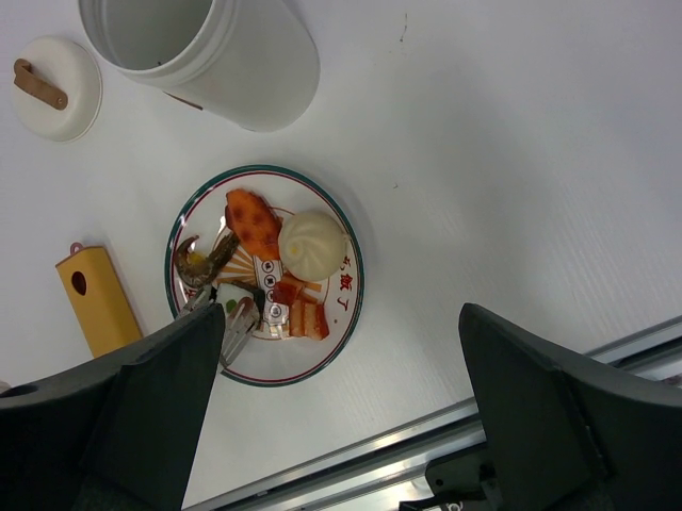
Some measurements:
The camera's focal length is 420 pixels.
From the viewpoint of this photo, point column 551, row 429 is 84 mm away.
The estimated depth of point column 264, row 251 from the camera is 370 mm.
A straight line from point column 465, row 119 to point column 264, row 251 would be 201 mm long.
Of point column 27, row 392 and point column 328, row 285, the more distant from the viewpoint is point column 328, row 285.
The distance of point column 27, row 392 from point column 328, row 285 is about 301 mm.
